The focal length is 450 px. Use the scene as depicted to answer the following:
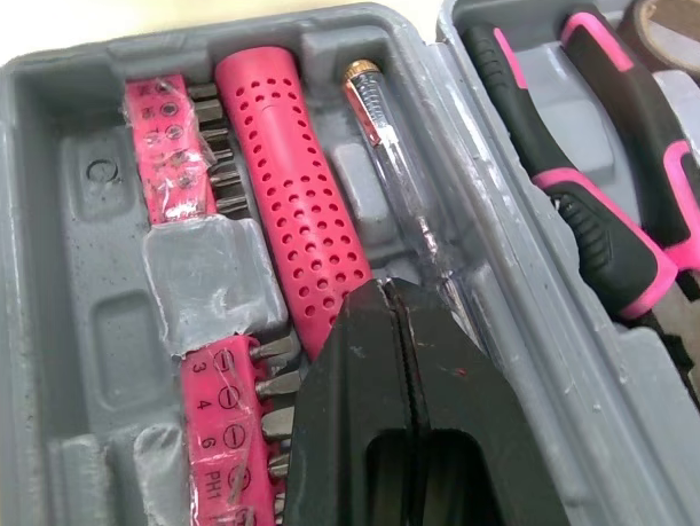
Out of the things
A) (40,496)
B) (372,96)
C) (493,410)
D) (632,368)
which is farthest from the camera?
(372,96)

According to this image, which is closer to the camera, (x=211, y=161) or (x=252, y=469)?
(x=252, y=469)

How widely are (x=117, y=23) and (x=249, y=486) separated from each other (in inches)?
5.86

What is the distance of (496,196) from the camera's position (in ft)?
0.382

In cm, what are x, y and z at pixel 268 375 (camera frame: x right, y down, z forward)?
(-1.8, 2.5, 10.1)

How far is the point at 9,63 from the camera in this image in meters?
0.111

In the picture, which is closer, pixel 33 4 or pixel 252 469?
pixel 252 469

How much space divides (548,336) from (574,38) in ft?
0.346

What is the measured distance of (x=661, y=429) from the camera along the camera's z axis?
4.03 inches

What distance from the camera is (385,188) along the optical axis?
124 mm

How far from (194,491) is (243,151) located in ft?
0.266

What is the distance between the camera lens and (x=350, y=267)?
10.6 cm

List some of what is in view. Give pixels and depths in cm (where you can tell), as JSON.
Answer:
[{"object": "bit strip", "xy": [162, 143], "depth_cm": 11.5}, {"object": "pink handle", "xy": [289, 178], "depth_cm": 11.2}, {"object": "clear tester", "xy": [400, 173]}]

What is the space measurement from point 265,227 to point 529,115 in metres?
0.082

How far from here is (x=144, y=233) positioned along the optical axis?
0.116 m

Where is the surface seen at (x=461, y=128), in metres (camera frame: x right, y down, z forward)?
(0.031, -0.037, 0.125)

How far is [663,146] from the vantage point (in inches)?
5.11

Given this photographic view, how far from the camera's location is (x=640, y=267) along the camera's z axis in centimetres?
11.3
